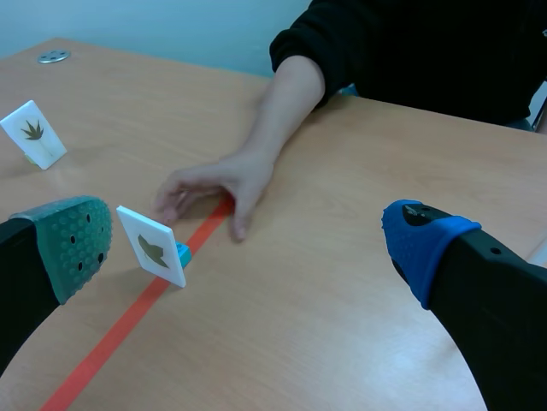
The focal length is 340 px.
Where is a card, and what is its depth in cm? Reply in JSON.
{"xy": [27, 128], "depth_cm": 47.4}
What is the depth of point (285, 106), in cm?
47.5
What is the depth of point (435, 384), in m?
0.297
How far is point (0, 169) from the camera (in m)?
0.521
